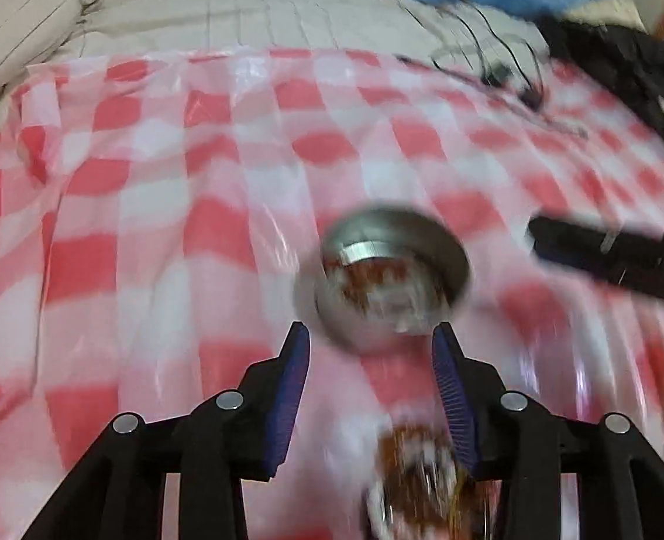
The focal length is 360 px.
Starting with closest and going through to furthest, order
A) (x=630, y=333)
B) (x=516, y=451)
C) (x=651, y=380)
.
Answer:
1. (x=516, y=451)
2. (x=651, y=380)
3. (x=630, y=333)

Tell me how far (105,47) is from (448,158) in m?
0.562

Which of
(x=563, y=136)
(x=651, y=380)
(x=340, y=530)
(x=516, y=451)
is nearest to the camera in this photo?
(x=516, y=451)

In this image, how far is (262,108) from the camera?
0.370 metres

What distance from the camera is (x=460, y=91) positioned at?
47.3cm

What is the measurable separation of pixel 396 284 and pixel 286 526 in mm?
174

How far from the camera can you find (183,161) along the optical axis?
296mm

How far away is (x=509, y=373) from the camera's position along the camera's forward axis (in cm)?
21.7

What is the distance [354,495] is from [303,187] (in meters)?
0.228

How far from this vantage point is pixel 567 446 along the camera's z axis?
0.202 ft

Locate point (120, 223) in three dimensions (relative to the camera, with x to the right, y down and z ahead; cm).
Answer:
(-15.7, -3.1, 23.2)

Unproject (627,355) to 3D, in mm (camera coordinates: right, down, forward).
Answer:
(247, 80, 224)

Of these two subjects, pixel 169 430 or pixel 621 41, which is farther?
pixel 621 41

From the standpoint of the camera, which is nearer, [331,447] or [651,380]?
[331,447]

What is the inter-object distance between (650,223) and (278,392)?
53.9cm

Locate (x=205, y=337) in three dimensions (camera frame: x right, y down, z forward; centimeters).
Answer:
(-6.6, 3.5, 17.7)

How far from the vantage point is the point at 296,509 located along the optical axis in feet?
0.501

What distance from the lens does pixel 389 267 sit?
25.8 centimetres

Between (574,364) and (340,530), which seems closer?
(340,530)

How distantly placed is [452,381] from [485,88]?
613 mm

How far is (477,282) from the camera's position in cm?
26.2

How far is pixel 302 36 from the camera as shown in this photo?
514 mm

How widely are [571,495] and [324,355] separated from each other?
0.193m
